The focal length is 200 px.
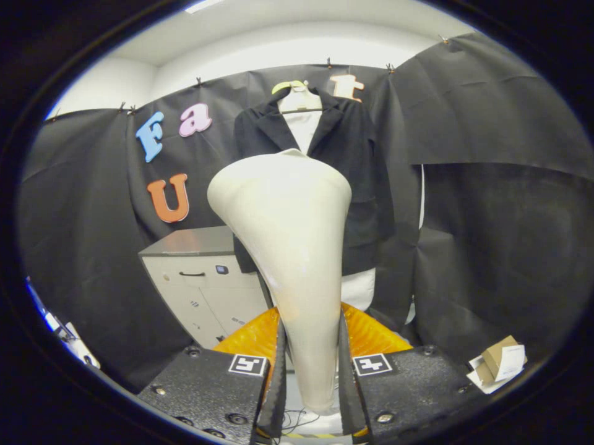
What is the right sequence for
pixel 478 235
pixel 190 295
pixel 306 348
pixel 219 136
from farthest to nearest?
pixel 219 136, pixel 190 295, pixel 478 235, pixel 306 348

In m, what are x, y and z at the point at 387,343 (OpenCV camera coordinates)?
(0.044, 0.072, 0.075)

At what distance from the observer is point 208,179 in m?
1.039

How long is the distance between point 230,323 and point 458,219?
1079mm

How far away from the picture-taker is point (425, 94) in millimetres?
467

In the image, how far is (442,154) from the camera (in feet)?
1.655

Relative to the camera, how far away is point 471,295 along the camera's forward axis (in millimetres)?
507

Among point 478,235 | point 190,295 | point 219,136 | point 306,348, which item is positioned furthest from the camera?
point 219,136

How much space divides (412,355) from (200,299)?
84.4 centimetres

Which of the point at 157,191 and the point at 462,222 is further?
the point at 157,191

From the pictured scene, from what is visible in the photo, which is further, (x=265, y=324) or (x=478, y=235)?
(x=478, y=235)

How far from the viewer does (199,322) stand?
0.748 m

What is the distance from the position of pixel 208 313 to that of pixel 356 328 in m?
0.846

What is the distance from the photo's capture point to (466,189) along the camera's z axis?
0.529 meters

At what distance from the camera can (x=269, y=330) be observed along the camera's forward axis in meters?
0.098

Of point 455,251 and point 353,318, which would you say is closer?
point 353,318

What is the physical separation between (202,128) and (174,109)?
13.85 inches

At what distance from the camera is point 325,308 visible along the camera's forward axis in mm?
108

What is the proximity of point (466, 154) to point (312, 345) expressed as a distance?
2.140 feet

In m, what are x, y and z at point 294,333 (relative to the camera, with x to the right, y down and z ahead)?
(-0.003, 0.076, 0.102)

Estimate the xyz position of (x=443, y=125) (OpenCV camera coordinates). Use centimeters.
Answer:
(47.7, -38.0, 44.9)

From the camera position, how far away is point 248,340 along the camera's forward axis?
8.6 cm

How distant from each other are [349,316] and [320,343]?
2.8 cm
